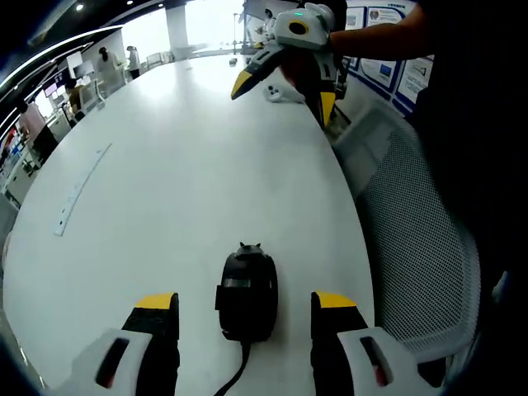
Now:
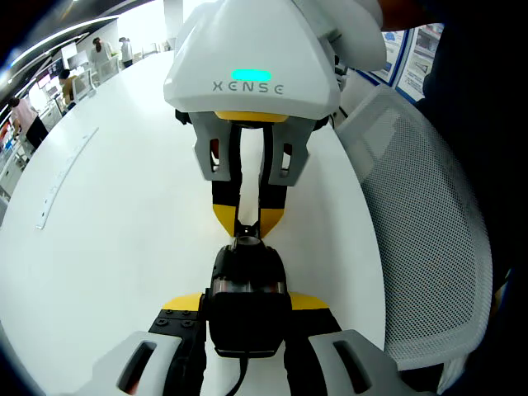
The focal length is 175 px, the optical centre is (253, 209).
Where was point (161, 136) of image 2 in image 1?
[174, 152]
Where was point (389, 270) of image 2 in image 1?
[384, 271]
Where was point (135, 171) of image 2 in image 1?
[153, 184]
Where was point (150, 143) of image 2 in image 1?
[164, 158]
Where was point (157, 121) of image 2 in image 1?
[170, 137]
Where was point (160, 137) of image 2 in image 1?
[173, 153]
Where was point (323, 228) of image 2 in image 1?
[321, 234]
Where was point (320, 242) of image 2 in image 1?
[317, 247]
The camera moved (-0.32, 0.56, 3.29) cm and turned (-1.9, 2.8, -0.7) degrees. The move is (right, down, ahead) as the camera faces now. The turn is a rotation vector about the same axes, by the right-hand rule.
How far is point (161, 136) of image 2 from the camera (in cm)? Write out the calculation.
In image 1: (174, 152)
Lens distortion: too large to triangulate
Estimated depth: about 26.3 cm
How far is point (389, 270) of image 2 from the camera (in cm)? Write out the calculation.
In image 1: (384, 271)
Lens distortion: too large to triangulate
Estimated depth: about 18.4 cm
